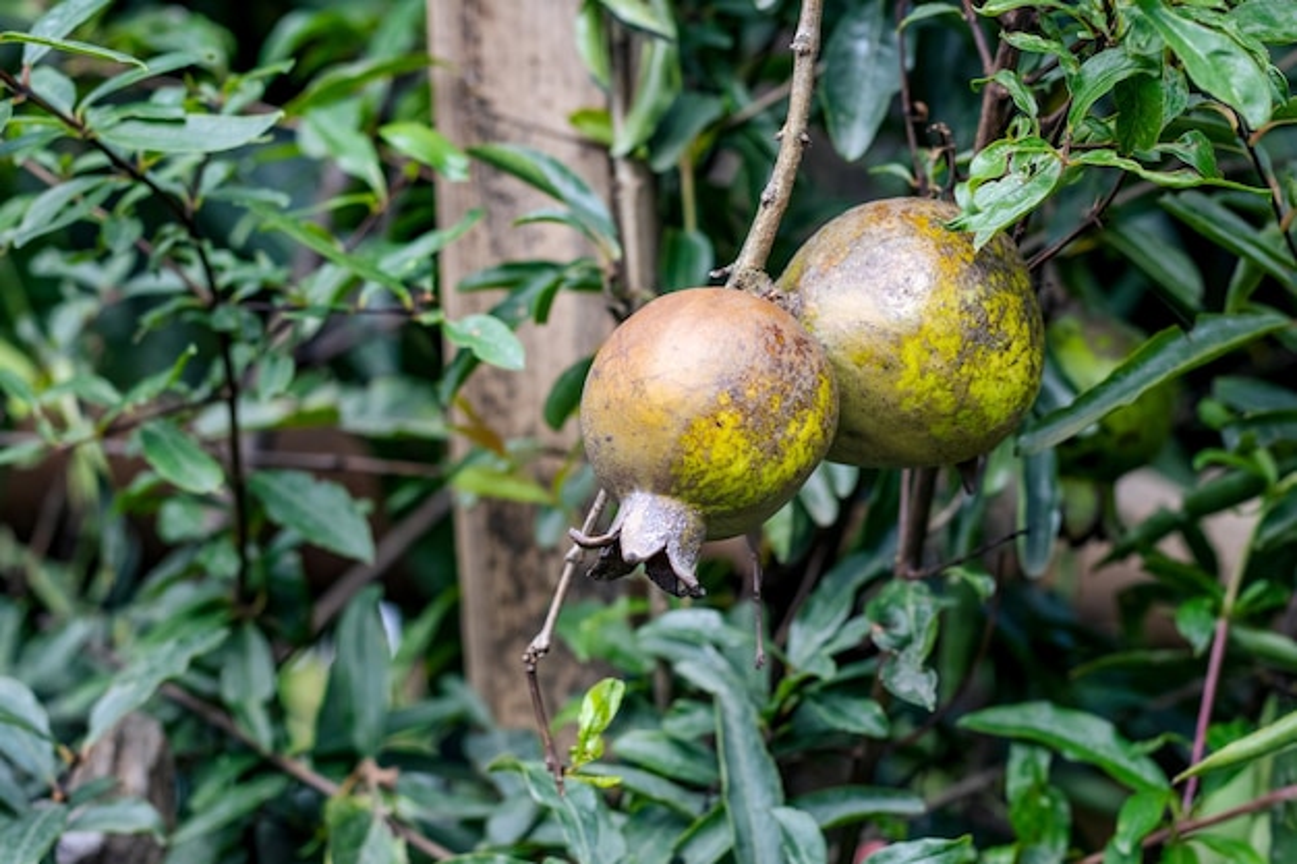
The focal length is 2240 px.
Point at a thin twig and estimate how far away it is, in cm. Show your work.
Pixel: (548, 641)
Edge pixels: (560, 792), (599, 490)
Size in the image = √((599 − 560)² + (792 − 490)²) = 305 px
True size ≈ 8.1 cm
Distance from the camera = focal length × true size ÷ size in the image = 2240 × 8.1 ÷ 305 = 59.5 cm
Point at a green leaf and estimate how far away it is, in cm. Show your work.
Pixel: (1150, 371)
Edge pixels: (1018, 444), (1275, 313)
Size in the image = √((1275 − 1018)² + (444 − 313)²) = 288 px
True size ≈ 9.7 cm
Distance from the camera = focal length × true size ÷ size in the image = 2240 × 9.7 ÷ 288 = 75.4 cm
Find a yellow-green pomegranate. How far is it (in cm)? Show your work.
Pixel: (701, 425)
Edge pixels: (620, 574), (765, 301)
Size in the image = √((765 − 620)² + (574 − 301)²) = 309 px
True size ≈ 8.1 cm
Distance from the camera = focal length × true size ÷ size in the image = 2240 × 8.1 ÷ 309 = 58.7 cm
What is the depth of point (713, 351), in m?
0.584
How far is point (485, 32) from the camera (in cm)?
97.3
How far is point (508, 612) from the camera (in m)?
1.006
